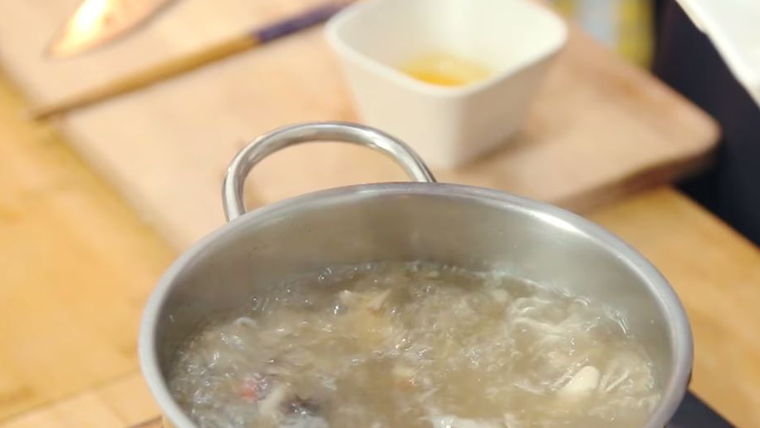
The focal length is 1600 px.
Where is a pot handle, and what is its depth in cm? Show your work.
Pixel: (313, 135)
Endpoints: (226, 171), (409, 146)
Span in pixels = √((409 − 226)² + (171 − 146)²) = 185 px
Real span ≈ 8.0 cm
Depth = focal length × real span ÷ span in pixels = 1600 × 8.0 ÷ 185 = 69.2 cm
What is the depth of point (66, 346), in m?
0.819
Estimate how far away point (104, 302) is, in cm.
85.0
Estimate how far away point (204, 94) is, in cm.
100.8
